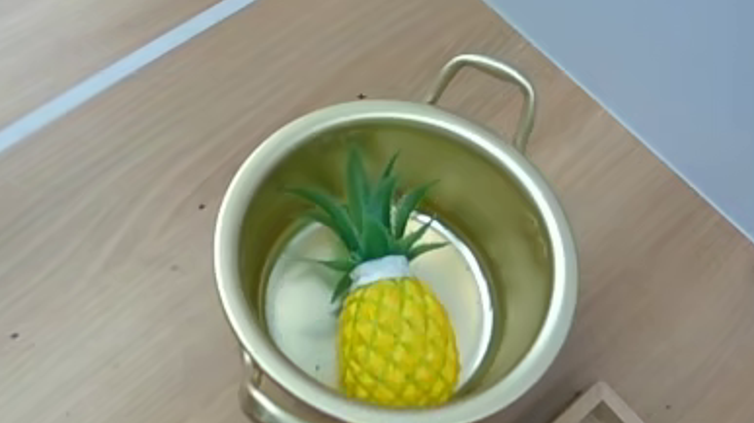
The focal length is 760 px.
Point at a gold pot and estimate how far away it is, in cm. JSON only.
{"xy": [503, 279], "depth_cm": 40.2}
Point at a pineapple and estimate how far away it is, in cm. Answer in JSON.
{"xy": [396, 332], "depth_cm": 34.6}
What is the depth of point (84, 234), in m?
0.418
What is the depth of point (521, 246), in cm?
38.5
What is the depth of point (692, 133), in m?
0.438
